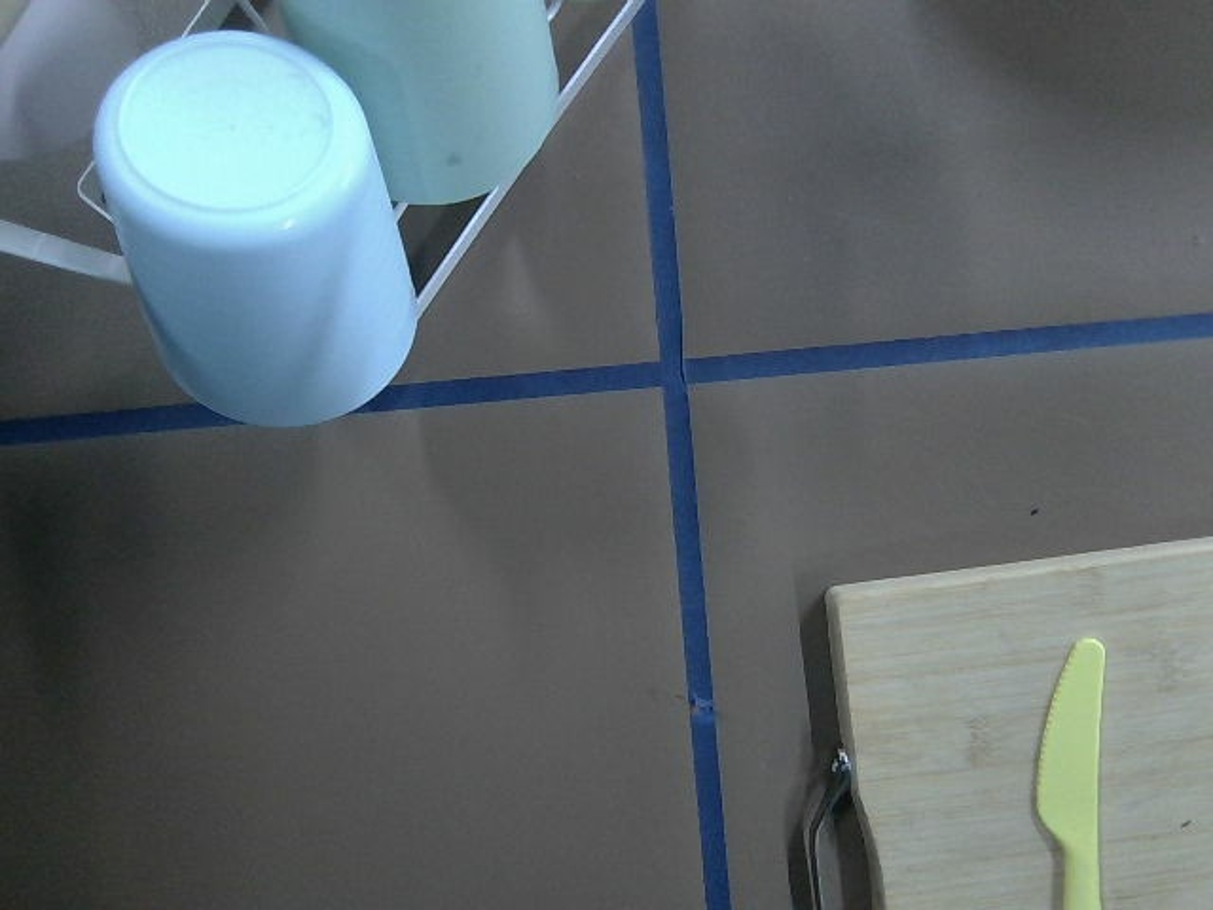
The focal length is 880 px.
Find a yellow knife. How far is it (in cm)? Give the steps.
Position in the image: (1068, 768)
Edge pixels: (1037, 773), (1098, 774)
Span in the image = √((1098 - 1037)² + (774 - 773)²) = 61 px
True span ≈ 2.3 cm
Depth = focal length × true span / span in the image = 880 × 2.3 / 61 = 33.2 cm
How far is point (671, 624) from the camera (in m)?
0.351
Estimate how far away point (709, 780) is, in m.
0.354
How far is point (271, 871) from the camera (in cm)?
35.6
